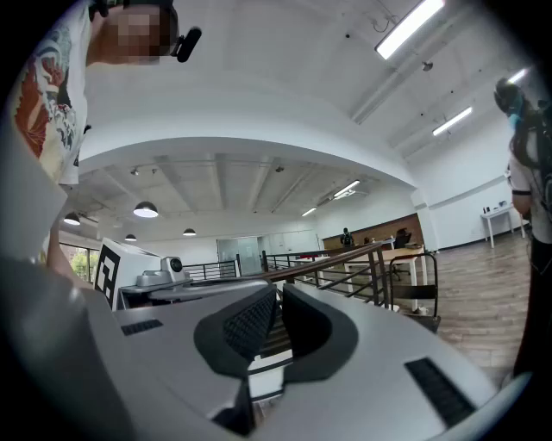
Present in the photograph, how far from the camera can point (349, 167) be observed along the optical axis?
5.714ft

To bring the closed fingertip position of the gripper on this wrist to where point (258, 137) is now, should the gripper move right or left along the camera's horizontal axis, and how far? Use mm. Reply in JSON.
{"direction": "left", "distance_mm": 187}

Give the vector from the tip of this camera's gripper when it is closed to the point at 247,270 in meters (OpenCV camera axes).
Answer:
(-1.651, 2.606, 6.644)

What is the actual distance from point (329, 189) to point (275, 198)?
7.918 ft

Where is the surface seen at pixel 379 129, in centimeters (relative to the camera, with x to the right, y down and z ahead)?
(252.2, -228.3, 237.6)

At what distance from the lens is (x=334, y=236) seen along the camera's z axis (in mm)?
6722

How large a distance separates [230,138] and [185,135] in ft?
1.34

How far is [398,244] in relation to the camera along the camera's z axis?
2057 mm

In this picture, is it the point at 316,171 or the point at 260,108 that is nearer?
the point at 260,108

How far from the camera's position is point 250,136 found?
42.99 inches

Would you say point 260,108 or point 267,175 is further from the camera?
point 267,175

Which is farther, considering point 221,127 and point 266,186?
point 266,186

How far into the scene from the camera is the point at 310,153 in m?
1.39

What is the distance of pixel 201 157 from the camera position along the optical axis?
9.256 ft

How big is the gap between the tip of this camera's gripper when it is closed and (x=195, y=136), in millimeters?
1326

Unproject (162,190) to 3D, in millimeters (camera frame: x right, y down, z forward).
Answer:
(-4004, -1047, 3594)

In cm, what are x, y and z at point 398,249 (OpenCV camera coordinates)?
(219.5, 52.2, 188.9)

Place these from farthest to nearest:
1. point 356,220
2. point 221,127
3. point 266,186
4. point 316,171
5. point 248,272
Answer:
point 248,272, point 356,220, point 266,186, point 316,171, point 221,127

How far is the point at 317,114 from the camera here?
5.489ft

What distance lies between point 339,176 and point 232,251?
20.092ft

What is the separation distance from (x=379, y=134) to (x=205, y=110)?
386.4 centimetres

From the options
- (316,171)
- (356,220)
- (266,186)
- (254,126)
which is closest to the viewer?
(254,126)

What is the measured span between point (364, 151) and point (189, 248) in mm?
7382

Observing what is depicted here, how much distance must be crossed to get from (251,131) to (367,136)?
259.8 centimetres

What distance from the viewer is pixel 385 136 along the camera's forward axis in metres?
2.55

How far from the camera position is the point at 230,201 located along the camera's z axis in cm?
564.2

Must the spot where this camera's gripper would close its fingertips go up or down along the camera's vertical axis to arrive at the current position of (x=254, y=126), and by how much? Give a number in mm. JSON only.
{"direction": "up", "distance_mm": 1014}
